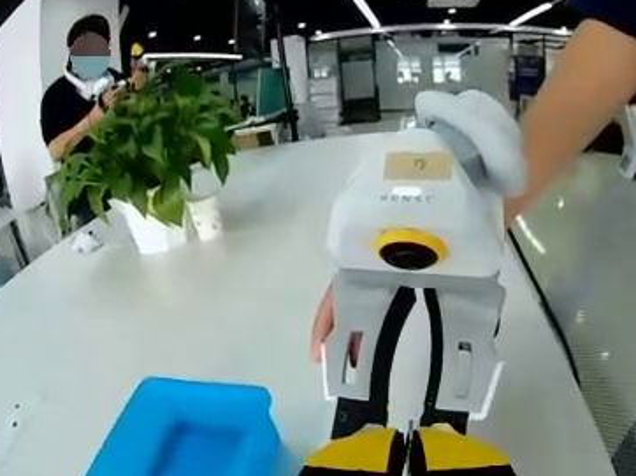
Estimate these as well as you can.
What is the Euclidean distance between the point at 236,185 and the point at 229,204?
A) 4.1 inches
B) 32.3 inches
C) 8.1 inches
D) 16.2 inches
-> C)
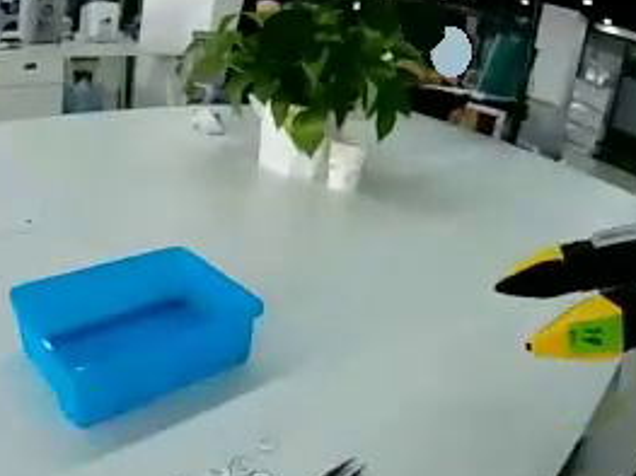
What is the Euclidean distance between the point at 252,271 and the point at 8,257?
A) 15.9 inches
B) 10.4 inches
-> B)
